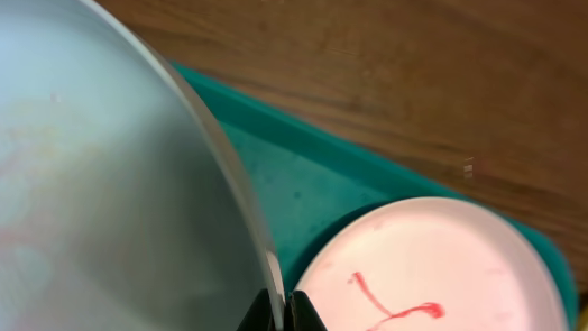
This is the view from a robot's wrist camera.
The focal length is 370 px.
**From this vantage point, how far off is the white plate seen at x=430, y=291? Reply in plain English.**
It's about 23.3 centimetres away.

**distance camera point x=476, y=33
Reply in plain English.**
That's 27.4 centimetres.

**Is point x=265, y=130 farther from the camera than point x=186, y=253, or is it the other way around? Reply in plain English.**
Point x=265, y=130, it's more distant.

